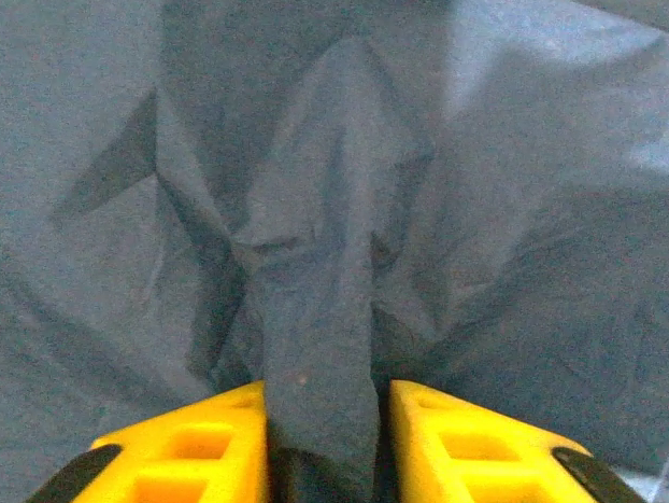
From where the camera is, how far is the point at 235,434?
6.9 cm

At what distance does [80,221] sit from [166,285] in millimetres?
26

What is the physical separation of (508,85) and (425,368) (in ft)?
0.242

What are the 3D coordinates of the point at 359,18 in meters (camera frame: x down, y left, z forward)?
(-0.059, -0.006, 0.107)

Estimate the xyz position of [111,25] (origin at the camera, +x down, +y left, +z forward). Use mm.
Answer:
(-56, 55, 103)

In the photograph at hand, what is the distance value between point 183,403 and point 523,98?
11.2cm

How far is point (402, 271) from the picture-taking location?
10.4cm

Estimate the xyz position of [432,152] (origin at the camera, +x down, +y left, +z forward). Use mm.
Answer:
(-24, -24, 104)

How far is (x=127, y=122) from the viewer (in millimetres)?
101

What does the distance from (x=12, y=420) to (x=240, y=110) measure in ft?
0.300

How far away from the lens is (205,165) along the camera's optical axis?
0.103 m

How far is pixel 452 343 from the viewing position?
0.342 ft

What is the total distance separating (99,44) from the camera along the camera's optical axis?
0.339 ft

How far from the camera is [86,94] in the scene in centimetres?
10.2

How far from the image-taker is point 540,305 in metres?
0.105

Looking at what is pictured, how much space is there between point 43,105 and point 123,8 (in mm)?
31

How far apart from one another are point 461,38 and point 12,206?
0.117 metres

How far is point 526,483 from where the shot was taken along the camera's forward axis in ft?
0.194
